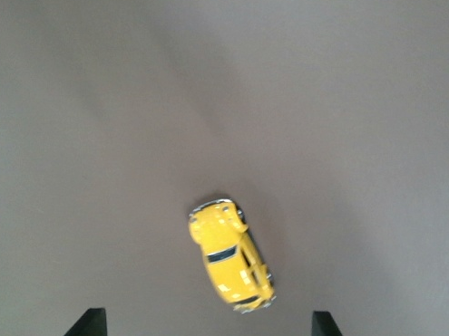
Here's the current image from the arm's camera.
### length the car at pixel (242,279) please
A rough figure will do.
My estimate is 11 cm.

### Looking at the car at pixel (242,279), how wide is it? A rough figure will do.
I'd say 5 cm.

